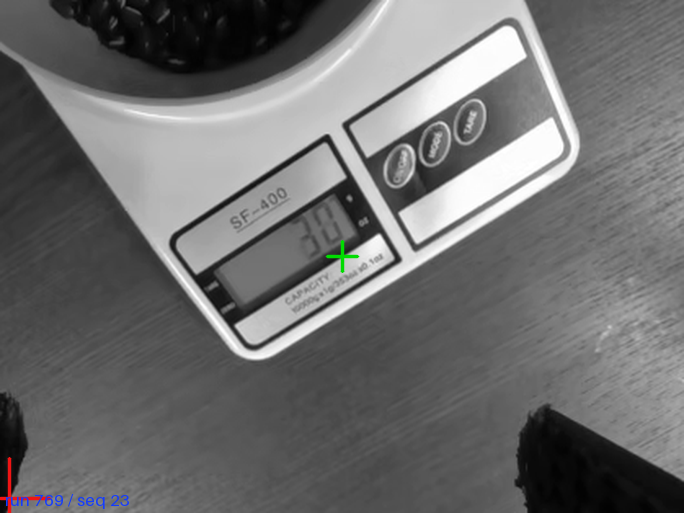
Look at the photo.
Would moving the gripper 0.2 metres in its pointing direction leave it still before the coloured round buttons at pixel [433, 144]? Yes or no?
no
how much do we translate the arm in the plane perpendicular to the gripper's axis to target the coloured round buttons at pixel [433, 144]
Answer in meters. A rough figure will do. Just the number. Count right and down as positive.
(0.05, -0.02)
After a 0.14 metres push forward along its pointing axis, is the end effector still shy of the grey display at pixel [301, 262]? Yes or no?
no
